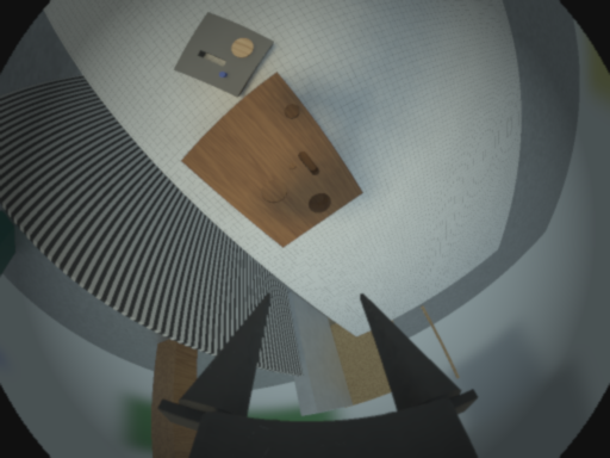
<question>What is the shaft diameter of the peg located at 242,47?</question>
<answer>About 1 inch.</answer>
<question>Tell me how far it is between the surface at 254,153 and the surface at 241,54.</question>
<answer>About 5 inches.</answer>
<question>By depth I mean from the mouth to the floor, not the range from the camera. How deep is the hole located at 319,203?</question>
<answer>About 1 inch.</answer>
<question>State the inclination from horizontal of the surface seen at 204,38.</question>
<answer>About 0 degrees.</answer>
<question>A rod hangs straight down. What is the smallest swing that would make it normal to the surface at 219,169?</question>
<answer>About 0 degrees.</answer>
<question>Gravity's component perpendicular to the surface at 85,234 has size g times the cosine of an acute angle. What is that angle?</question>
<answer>About 90 degrees.</answer>
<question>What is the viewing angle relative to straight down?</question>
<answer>About 40 degrees.</answer>
